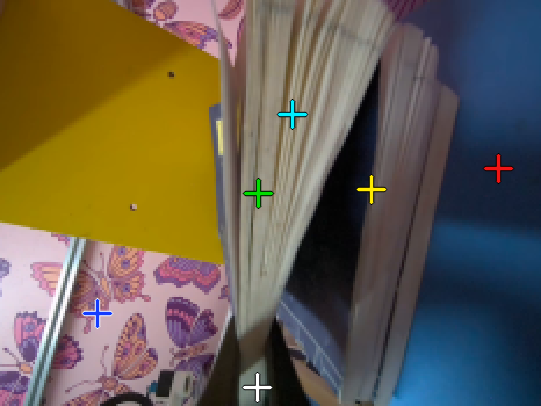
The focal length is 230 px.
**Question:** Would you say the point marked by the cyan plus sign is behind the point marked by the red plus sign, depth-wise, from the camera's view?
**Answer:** Nope

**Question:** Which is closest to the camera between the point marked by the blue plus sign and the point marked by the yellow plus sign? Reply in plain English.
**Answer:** The point marked by the yellow plus sign, by the look of it.

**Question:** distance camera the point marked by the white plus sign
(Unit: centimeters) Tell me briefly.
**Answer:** Maybe 7.9 centimetres.

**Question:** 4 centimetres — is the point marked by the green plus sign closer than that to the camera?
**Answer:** Nope

